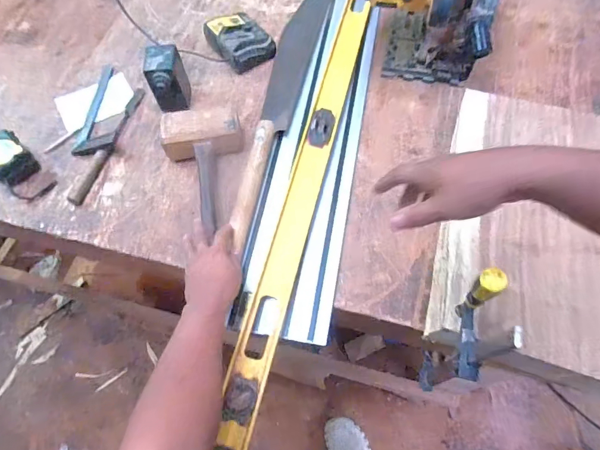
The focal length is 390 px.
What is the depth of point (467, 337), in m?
0.51
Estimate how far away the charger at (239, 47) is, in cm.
85.9
